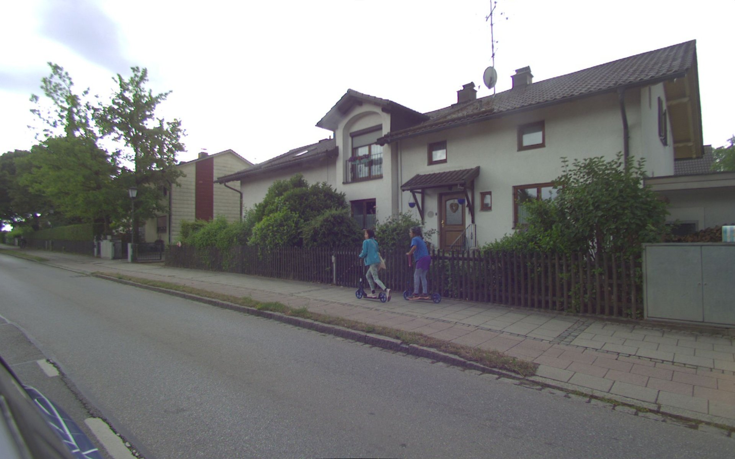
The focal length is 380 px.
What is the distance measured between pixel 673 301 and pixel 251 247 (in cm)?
1136

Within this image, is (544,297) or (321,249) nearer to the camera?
(544,297)

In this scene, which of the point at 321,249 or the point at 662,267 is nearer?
the point at 662,267

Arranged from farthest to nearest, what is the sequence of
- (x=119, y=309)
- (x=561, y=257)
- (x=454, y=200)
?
(x=454, y=200)
(x=119, y=309)
(x=561, y=257)

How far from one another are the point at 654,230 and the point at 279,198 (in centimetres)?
1208

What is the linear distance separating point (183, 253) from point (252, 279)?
255 inches

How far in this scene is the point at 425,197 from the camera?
13.6 m

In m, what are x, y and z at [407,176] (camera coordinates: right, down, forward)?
(1.71, -1.89, 14.18)

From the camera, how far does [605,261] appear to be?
20.3 feet

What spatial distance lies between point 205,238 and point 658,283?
14.4 meters

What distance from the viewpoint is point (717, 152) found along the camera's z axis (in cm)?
2260

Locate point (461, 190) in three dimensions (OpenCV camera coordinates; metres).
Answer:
(3.31, -1.21, 12.67)

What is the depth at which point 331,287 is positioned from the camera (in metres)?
10.1

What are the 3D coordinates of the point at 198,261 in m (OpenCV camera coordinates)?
(-6.77, 1.34, 15.85)

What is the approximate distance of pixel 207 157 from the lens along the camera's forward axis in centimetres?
3142

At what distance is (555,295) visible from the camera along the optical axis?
7115 millimetres

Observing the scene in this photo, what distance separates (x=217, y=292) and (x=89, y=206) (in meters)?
21.0

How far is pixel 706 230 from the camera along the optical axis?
9250mm

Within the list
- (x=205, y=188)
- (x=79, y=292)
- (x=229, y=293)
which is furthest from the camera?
(x=205, y=188)

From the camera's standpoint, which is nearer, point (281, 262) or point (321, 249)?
point (321, 249)

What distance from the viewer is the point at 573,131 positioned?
34.2 ft

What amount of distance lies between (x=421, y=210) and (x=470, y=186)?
6.60 ft

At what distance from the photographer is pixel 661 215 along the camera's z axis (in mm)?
5975
